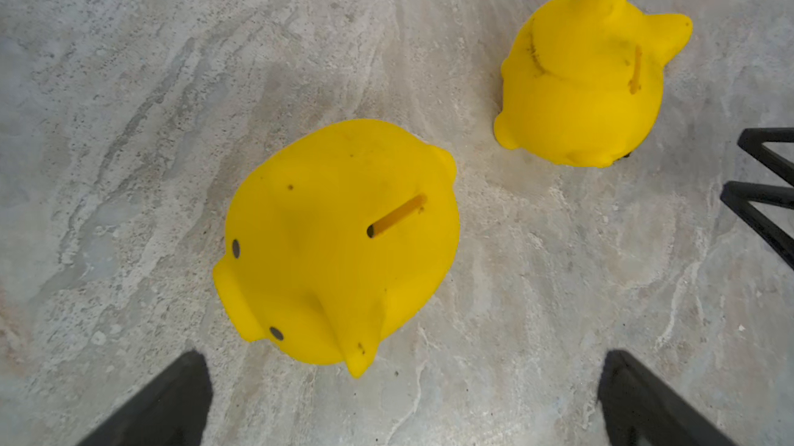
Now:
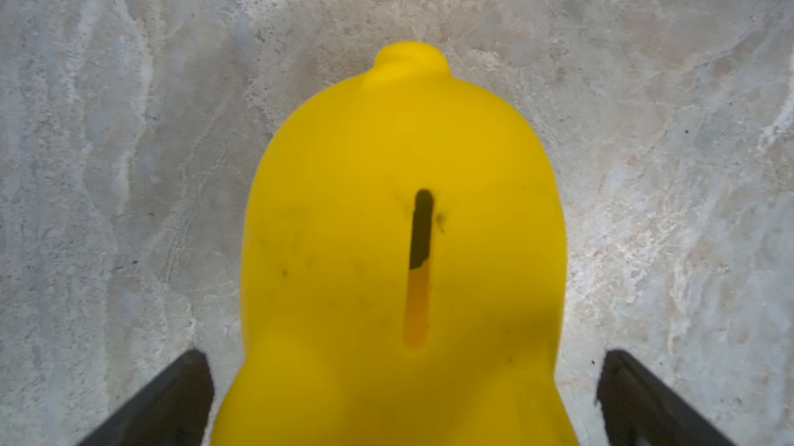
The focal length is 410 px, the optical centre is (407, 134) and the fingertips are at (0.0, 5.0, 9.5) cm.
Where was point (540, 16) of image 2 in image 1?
[565, 228]
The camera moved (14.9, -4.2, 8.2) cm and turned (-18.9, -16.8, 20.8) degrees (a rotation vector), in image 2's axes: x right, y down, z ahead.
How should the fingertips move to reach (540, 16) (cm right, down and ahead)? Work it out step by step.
In image 1: (565, 228)
Lens distortion: small
With the camera's turn undone = (565, 228) rotated by (18.9, 16.8, -20.8) degrees = (728, -1)
Shift in x = 728 - 540 = 188 px
Pixels from centre = 728 - 407 = 321 px
Depth = (focal length * move right - pixels from centre * move ahead) / shift = (410 * 14.9 - 321 * 8.2) / 188 = (6109 - 2632.2) / 188 = 3476.8 / 188 = 18.5 cm
Right of the camera: about 6.0 cm
Down from the camera: about -5.0 cm
Offset = (right, down, depth) - fingertips = (6.0, -5.0, 18.5) - (0.0, 5.0, 9.5) = (6.0, -10.0, 9.0) cm
Between the fingers? no
